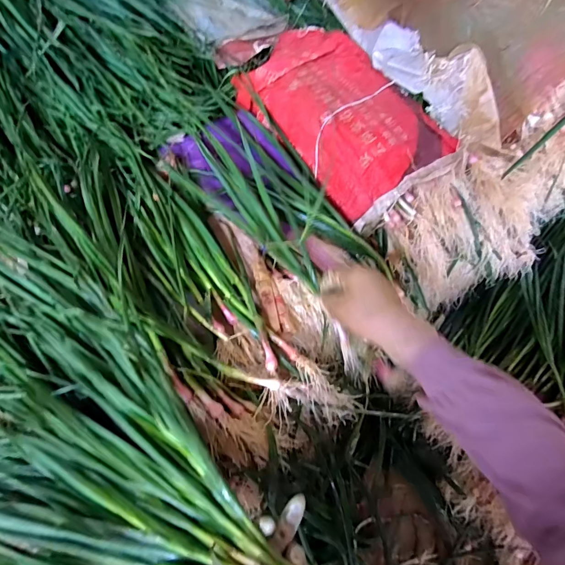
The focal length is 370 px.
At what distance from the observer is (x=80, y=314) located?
476mm

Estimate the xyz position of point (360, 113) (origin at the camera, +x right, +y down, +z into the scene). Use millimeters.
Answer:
(115, -249, 541)

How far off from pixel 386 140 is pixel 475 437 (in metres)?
0.396

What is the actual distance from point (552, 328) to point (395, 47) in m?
0.511

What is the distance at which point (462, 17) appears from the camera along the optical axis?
1.754ft

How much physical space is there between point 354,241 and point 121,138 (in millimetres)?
434

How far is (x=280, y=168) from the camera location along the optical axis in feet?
1.938

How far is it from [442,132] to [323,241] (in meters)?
0.235

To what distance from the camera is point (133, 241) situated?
1.752 feet

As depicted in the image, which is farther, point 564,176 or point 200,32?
point 200,32

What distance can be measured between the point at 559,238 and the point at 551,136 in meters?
0.195

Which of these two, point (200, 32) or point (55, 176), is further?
point (200, 32)

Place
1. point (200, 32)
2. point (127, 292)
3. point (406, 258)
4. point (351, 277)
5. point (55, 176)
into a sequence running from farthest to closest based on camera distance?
point (200, 32) → point (55, 176) → point (406, 258) → point (127, 292) → point (351, 277)

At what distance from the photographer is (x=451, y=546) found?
57.6 centimetres

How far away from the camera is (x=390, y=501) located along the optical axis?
597mm

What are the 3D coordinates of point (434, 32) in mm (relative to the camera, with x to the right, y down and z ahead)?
(236, -388, 570)

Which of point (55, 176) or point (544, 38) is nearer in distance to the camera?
point (544, 38)

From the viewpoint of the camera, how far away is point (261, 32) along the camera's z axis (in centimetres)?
75.1

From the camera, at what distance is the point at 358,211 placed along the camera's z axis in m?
0.564

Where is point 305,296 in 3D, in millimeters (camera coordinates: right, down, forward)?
(31, 20, 508)

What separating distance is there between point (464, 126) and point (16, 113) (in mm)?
758

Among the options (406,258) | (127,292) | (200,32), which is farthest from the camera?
(200,32)

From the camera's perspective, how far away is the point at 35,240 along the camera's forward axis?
0.580m
